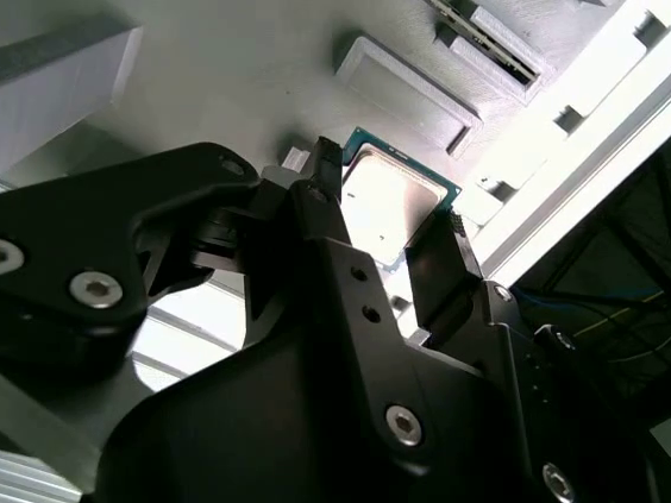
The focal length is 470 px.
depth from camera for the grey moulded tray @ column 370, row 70 It's roughly 17cm from the lens.
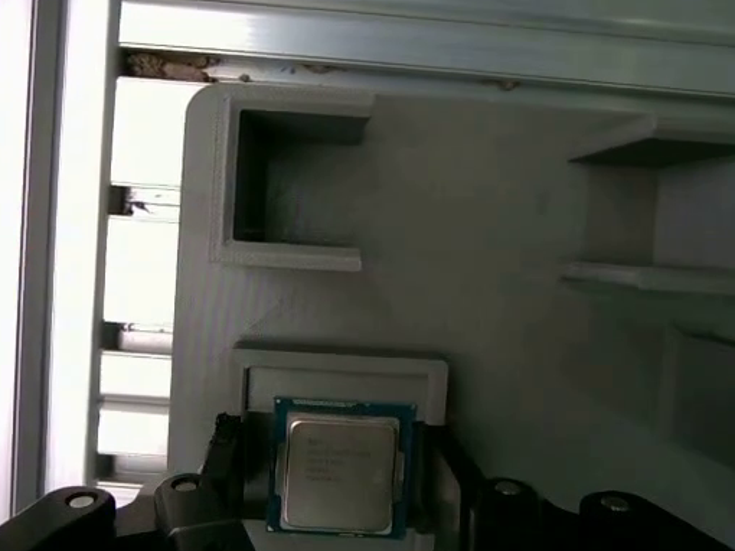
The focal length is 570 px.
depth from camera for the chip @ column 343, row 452 It's roughly 15cm from the lens.
